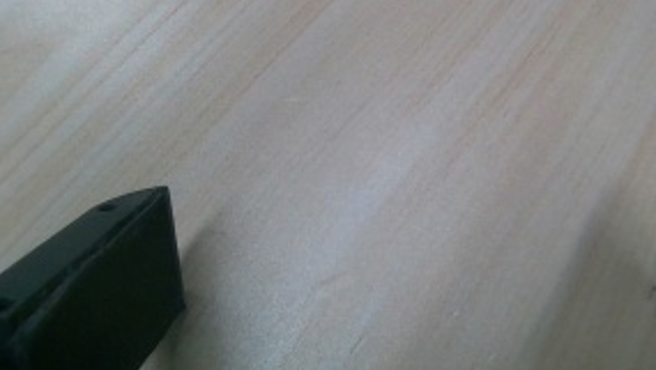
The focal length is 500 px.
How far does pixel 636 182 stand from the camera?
0.334ft

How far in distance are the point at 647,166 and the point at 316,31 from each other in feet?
0.27

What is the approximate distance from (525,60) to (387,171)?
4.6 cm

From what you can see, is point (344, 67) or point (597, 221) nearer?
point (597, 221)

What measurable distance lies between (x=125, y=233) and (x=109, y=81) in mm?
64

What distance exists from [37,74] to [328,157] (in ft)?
0.24

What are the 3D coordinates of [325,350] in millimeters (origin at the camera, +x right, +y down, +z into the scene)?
(0, 30, 92)

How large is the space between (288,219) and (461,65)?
0.183 feet

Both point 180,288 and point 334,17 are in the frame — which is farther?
point 334,17

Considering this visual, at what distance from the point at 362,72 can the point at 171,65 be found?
0.151 ft

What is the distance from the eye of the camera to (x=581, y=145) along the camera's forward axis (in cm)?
10.6

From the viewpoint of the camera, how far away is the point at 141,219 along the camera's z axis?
2.97 inches

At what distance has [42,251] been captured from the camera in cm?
6.6

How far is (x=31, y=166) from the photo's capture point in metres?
0.11

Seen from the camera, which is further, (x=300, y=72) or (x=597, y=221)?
(x=300, y=72)

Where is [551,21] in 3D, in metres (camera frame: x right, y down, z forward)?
(0.057, -0.042, 0.122)

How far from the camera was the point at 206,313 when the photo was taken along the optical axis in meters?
0.10

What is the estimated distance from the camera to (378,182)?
0.347 feet

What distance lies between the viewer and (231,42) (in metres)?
0.12

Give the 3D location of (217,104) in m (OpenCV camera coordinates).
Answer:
(-0.025, -0.019, 0.117)

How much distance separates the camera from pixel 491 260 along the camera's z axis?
0.10 metres
